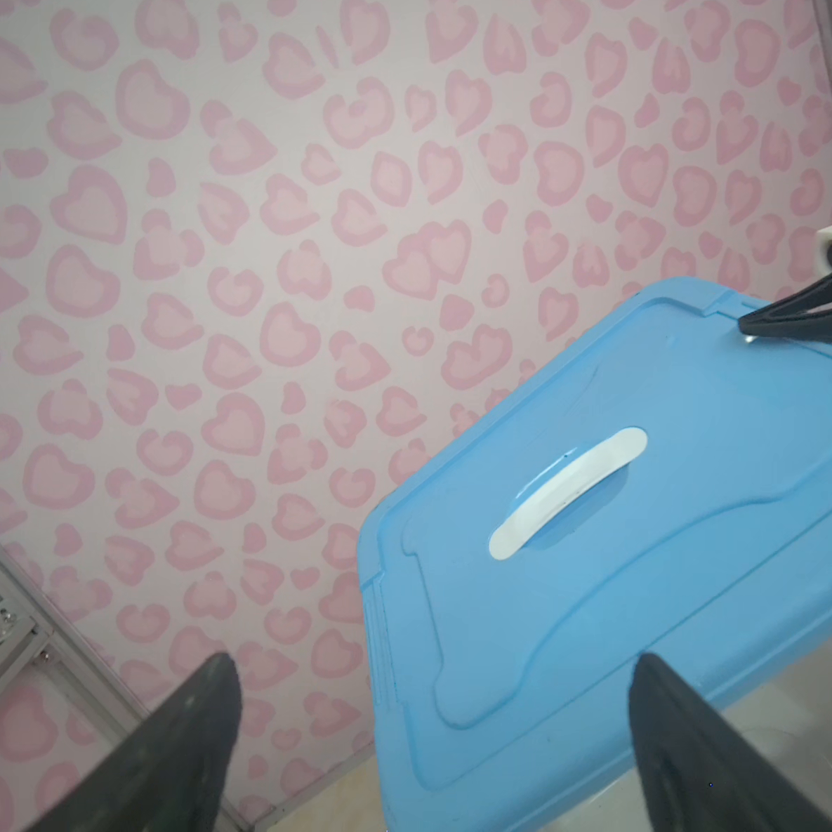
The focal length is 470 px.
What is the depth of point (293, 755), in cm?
66.6
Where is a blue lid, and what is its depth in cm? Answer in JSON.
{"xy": [683, 500], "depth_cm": 23.3}
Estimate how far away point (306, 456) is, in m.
0.597
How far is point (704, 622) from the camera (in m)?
0.191
